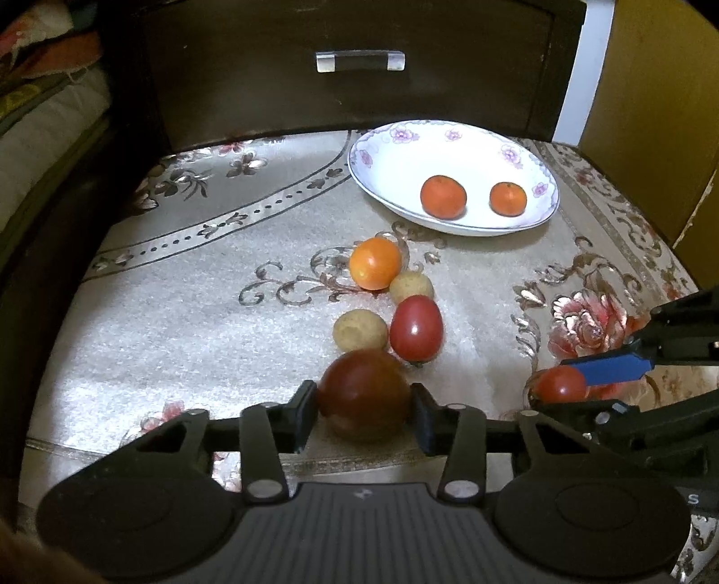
distance from the spot at pixel (x=201, y=360) to the spot at pixel (x=623, y=365) (cm): 22.9
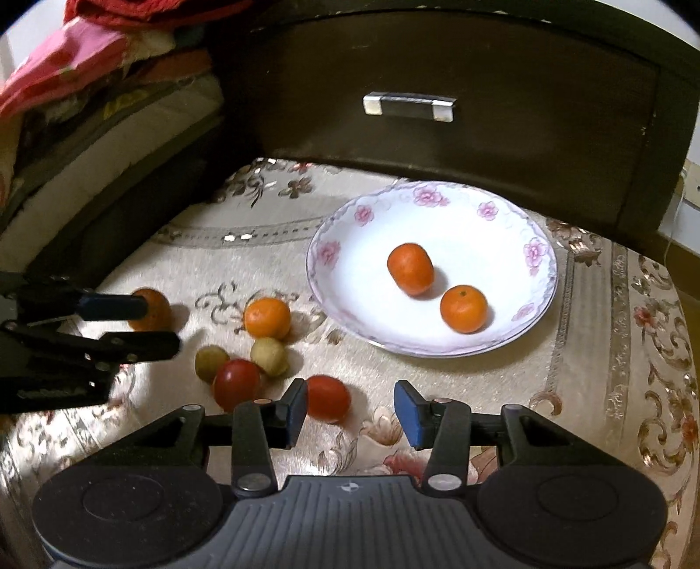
distance from the spot at pixel (x=578, y=113) to the spot at pixel (x=431, y=307) (cm): 21.5
